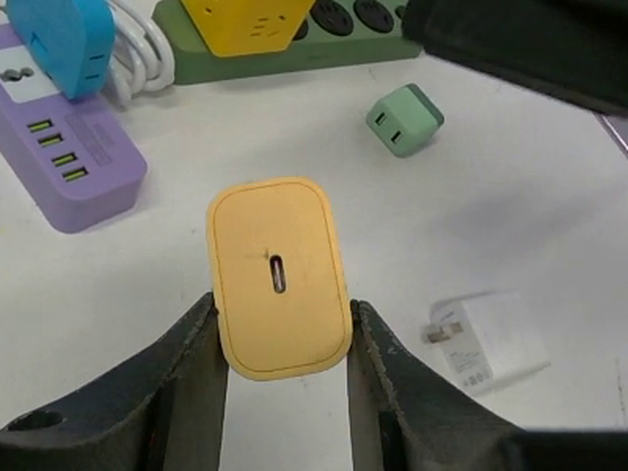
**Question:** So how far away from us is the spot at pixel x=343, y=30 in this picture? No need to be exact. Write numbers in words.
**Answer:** Forty-five centimetres.

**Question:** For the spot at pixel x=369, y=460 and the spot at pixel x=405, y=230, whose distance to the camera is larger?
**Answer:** The spot at pixel x=405, y=230.

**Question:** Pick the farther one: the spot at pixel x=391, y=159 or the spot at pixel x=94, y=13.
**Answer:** The spot at pixel x=391, y=159.

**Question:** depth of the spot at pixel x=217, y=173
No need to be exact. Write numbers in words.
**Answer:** Thirty-seven centimetres.

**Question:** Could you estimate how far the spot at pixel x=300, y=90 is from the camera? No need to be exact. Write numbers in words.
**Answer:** Forty-four centimetres.

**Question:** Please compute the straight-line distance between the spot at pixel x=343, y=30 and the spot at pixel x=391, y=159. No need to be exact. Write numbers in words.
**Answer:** Ten centimetres.

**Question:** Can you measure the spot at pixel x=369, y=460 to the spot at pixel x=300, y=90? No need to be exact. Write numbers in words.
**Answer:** Thirty-eight centimetres.

